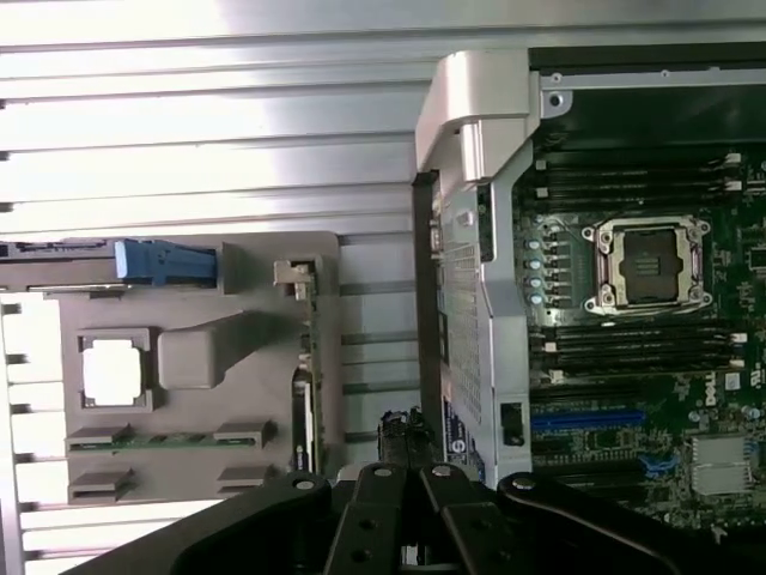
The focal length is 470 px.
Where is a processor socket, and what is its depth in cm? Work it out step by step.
Position in the image: (648, 256)
Endpoints: (596, 267), (702, 263)
Size in the image = √((702 − 596)² + (267 − 263)²) = 106 px
Actual size ≈ 8.4 cm
Depth = focal length × actual size ÷ size in the image = 470 × 8.4 ÷ 106 = 37.2 cm
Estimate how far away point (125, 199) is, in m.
0.37
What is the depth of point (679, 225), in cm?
35.9
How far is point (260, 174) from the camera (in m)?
0.37
